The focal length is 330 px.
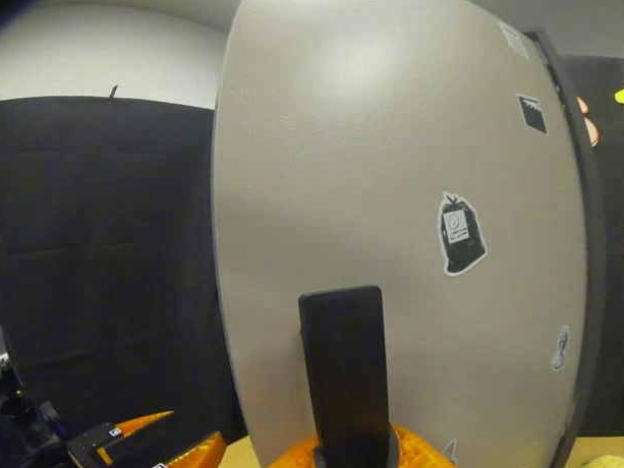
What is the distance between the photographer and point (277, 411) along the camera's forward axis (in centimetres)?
11.1

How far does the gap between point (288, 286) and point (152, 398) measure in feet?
4.018

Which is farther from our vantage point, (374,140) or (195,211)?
(195,211)

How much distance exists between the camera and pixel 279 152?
12.7 cm

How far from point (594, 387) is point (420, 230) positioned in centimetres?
82.3

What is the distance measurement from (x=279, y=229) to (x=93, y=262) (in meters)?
1.158

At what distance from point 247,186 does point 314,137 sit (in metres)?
0.038

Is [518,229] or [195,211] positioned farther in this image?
[195,211]

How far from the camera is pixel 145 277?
42.24 inches

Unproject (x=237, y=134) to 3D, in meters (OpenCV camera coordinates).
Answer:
(-0.030, -0.045, 0.121)

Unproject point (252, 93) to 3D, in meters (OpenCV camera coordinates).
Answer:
(-0.027, -0.069, 0.125)

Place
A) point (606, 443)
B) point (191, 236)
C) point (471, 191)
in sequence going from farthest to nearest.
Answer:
1. point (191, 236)
2. point (606, 443)
3. point (471, 191)

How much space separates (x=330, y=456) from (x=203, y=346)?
46.71 inches

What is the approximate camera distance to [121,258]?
1.039m

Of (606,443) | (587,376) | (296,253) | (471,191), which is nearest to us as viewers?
(296,253)

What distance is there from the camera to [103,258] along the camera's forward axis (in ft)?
3.278

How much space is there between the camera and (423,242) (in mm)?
149

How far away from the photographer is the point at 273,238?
122 mm

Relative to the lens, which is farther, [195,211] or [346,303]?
[195,211]

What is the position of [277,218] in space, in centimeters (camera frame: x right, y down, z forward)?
(-1.3, -0.7, 12.4)

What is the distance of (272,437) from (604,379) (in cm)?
85.8

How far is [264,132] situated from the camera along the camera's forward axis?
0.125 m

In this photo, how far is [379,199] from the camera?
0.464 ft
